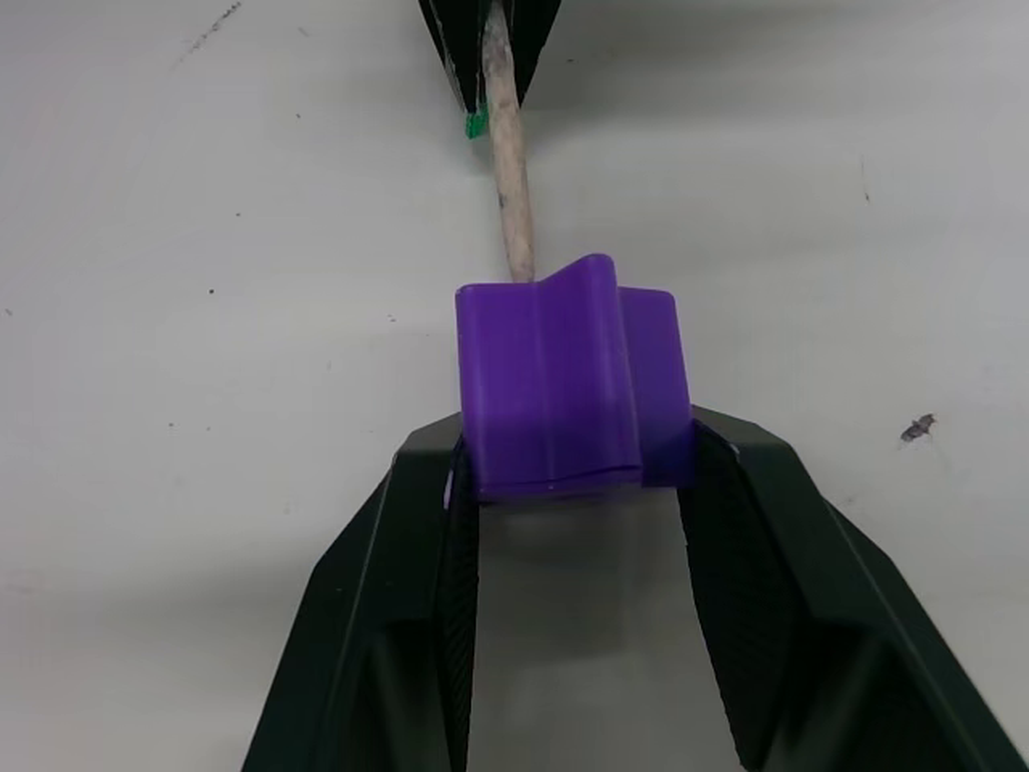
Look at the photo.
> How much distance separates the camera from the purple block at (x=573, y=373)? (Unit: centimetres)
roughly 7.9 cm
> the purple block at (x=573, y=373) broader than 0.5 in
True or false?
true
